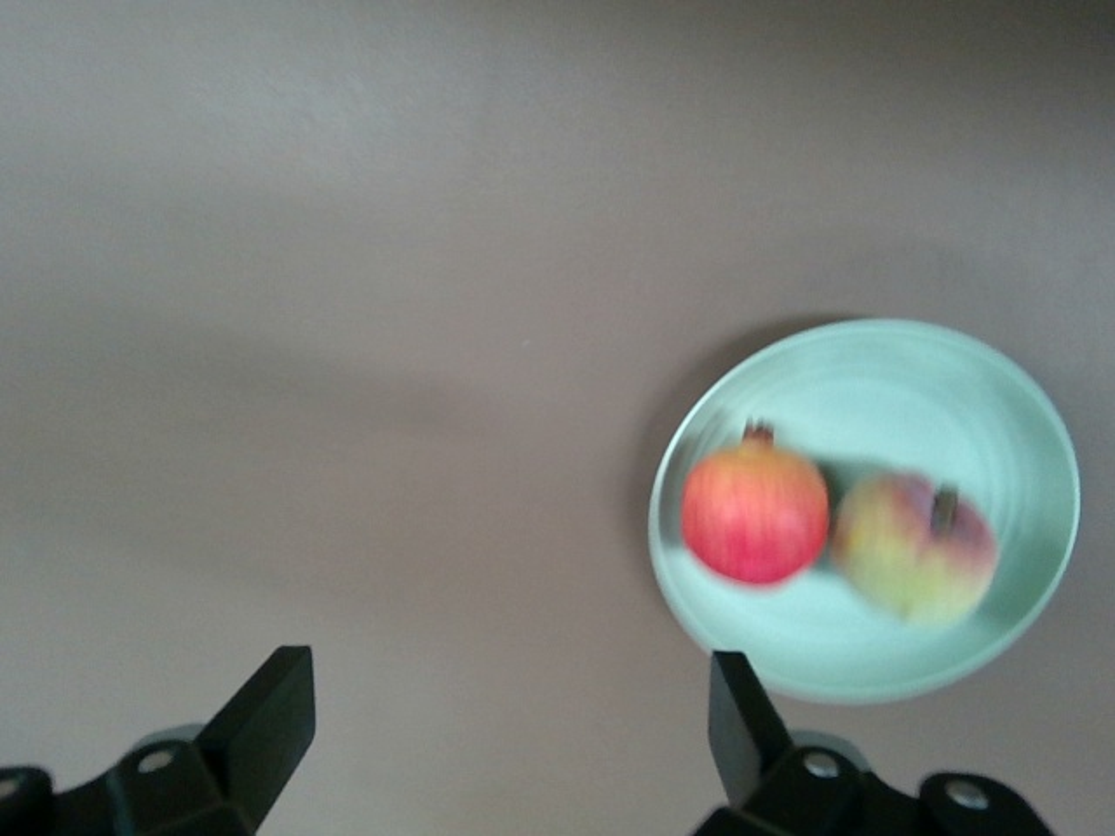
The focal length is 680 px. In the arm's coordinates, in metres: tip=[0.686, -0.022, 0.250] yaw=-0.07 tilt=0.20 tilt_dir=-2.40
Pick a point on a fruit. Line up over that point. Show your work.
Fruit: pixel (753, 497)
Spot straight below the gripper: (595, 415)
Error right in the picture ≈ 0.082 m
Error up in the picture ≈ -0.021 m
Picture right, in the arm's axes = (cos(yaw), sin(yaw)) = (cos(-0.07), sin(-0.07)) = (0.998, -0.070)
Picture up, in the arm's axes = (-sin(yaw), cos(yaw)) = (0.070, 0.998)
Move = error right * picture right + error up * picture up = 0.082 * (0.998, -0.070) + (-0.021) * (0.070, 0.998) = (0.080, -0.027) m
New position = tip + move = (0.686, -0.022) + (0.080, -0.027) = (0.766, -0.049) m
Distance to move = sqrt(0.080^2 + (-0.027)^2) = 0.084 m
Lined up before moving (within 0.02 m)? 0.084 >= 0.02, so no
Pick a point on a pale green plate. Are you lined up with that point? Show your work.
Pale green plate: pixel (861, 396)
Spot straight below the gripper: (595, 415)
Error right in the picture ≈ 0.147 m
Error up in the picture ≈ 0.015 m
Picture right, in the arm's axes = (cos(yaw), sin(yaw)) = (cos(-0.07), sin(-0.07)) = (0.998, -0.070)
Picture up, in the arm's axes = (-sin(yaw), cos(yaw)) = (0.070, 0.998)
Move = error right * picture right + error up * picture up = 0.147 * (0.998, -0.070) + 0.015 * (0.070, 0.998) = (0.148, 0.005) m
New position = tip + move = (0.686, -0.022) + (0.148, 0.005) = (0.834, -0.017) m
Distance to move = sqrt(0.148^2 + 0.005^2) = 0.148 m
Lined up (within 0.02 m)? 0.148 >= 0.02, so no
